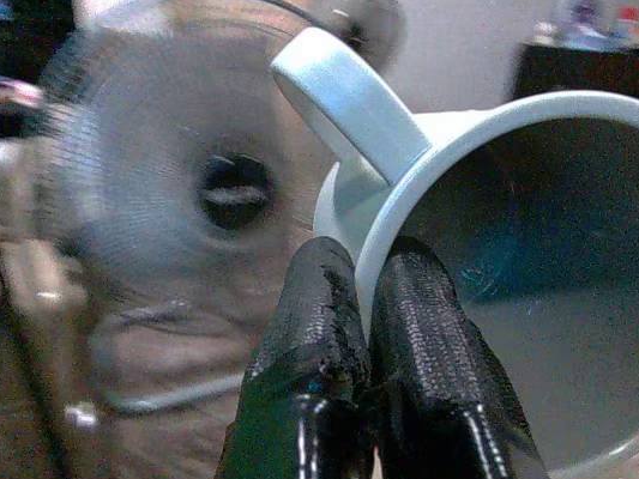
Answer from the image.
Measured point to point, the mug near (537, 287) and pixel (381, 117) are 0.079 metres apart.
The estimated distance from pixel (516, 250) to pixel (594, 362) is 0.040 metres.
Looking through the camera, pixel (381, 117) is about 0.086 metres away.
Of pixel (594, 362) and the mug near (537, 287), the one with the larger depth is the mug near (537, 287).
